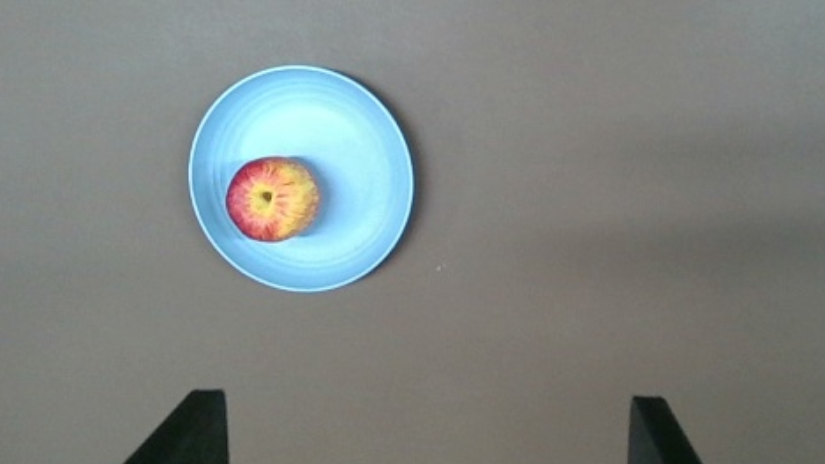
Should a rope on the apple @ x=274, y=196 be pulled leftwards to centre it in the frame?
no

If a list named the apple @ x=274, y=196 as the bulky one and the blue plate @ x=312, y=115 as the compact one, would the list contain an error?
yes

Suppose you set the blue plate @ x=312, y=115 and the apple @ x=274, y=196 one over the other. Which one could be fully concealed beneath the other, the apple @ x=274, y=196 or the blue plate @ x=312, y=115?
the apple

